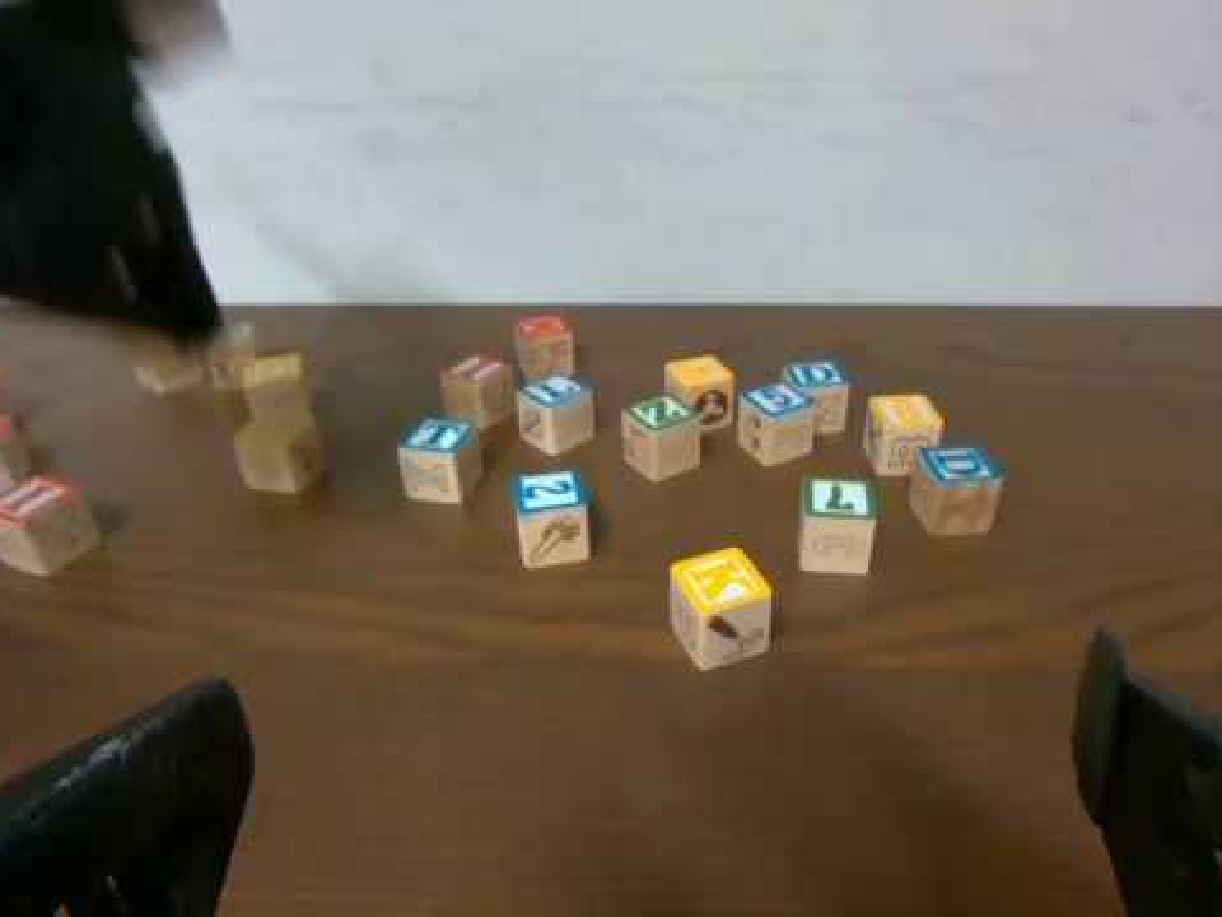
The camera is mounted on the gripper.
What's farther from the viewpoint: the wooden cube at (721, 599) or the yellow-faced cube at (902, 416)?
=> The yellow-faced cube.
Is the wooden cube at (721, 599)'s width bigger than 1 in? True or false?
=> True.
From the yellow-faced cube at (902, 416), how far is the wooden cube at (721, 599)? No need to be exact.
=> 17 cm.
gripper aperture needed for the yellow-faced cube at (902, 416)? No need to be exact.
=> 4 cm.
